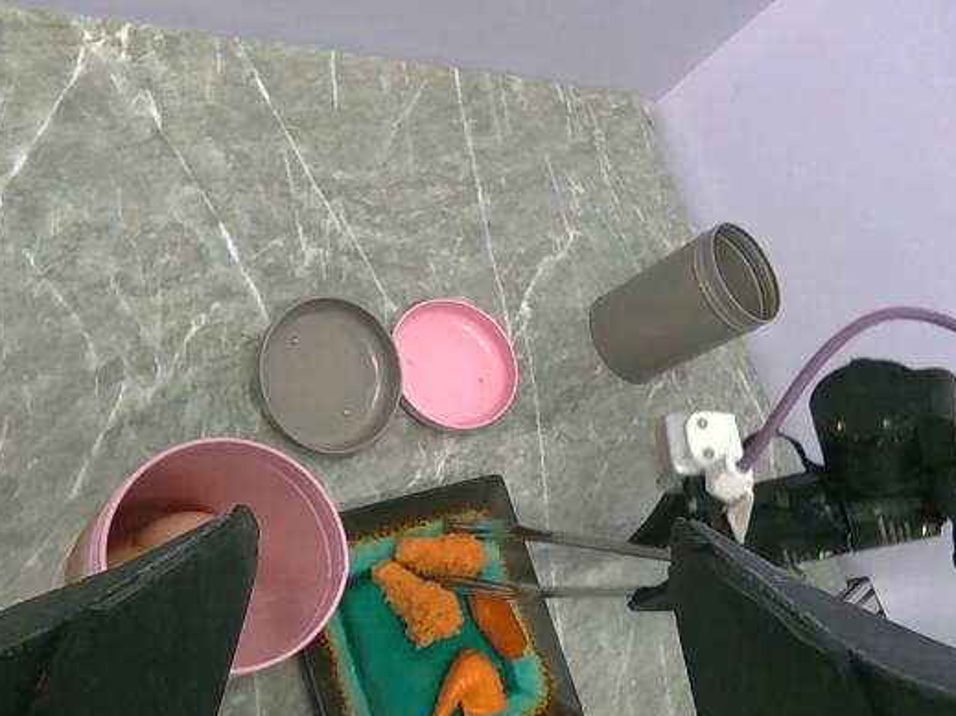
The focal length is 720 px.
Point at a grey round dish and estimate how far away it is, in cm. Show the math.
Location: (330, 369)
Edge pixels: (329, 299), (329, 453)
Apparent size = 453 - 299 = 154 px
True size ≈ 11.3 cm
Distance from the camera = focal length · true size / apparent size = 720 · 11.3 / 154 = 52.8 cm
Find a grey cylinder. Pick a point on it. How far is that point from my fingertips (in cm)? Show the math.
Where the fingertips would meet: at (460, 532), depth ≈ 14.9 cm
Grey cylinder: at (710, 293), depth ≈ 63.7 cm
Ahead = object depth - fingertip depth = 63.7 - 14.9 = 48.8 cm
Right of the fingertips ≈ 20.1 cm
Down from the fingertips ≈ -15.3 cm
Total distance = √(ahead² + right² + down²) = √(48.8² + 20.1² + (-15.3)²) = 55.0 cm
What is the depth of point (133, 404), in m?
0.45
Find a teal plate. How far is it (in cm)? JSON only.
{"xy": [374, 681], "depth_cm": 48.5}
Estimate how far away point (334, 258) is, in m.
0.58
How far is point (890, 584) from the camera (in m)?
0.93
